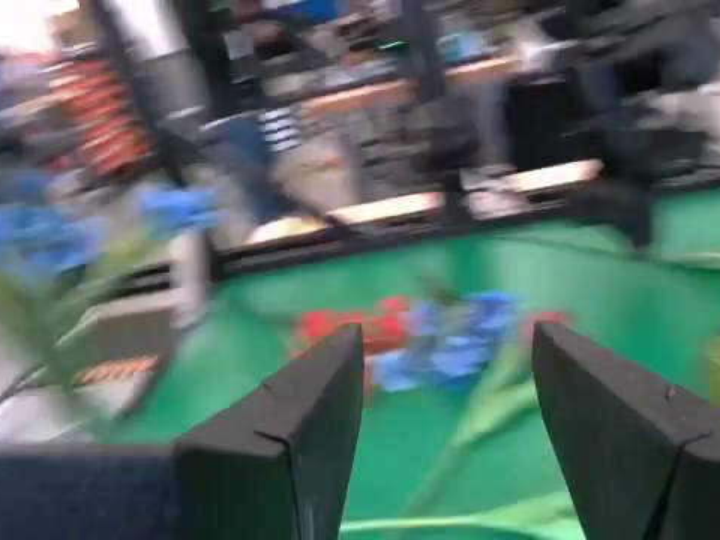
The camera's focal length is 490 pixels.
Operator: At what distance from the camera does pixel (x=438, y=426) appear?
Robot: 39 cm
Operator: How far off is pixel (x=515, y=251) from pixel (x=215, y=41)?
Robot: 185 cm
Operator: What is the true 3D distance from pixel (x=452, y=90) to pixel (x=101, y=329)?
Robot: 57 cm
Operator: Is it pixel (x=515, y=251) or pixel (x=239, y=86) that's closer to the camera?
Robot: pixel (x=515, y=251)
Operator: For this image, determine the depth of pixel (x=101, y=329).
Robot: 70 cm
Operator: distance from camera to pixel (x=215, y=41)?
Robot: 199 cm
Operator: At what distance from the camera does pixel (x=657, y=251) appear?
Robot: 51 cm
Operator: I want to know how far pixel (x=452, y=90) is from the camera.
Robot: 58 cm
